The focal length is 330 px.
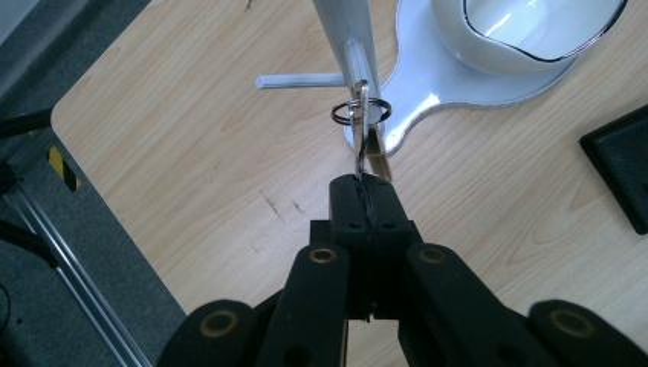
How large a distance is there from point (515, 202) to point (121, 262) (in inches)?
46.23

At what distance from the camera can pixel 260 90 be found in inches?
13.92

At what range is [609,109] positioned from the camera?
28.7 centimetres

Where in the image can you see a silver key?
(359, 153)

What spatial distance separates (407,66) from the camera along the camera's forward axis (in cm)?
31.3

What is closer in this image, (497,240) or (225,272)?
(497,240)

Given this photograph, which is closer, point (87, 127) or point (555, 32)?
point (555, 32)

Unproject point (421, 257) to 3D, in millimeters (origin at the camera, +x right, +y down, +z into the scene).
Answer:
(21, 16, 72)

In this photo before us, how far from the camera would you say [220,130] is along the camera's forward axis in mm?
360

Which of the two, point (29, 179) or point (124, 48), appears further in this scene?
point (29, 179)

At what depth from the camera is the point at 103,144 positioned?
389 millimetres

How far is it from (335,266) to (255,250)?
288mm

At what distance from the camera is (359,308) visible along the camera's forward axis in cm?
8.2

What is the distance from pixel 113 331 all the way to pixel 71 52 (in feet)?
3.221

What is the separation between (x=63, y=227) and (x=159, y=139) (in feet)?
3.497

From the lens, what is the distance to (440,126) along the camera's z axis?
0.315m

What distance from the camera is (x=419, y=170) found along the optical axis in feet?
1.035

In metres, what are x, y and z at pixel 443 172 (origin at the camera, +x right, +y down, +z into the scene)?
(0.112, -0.011, 0.311)
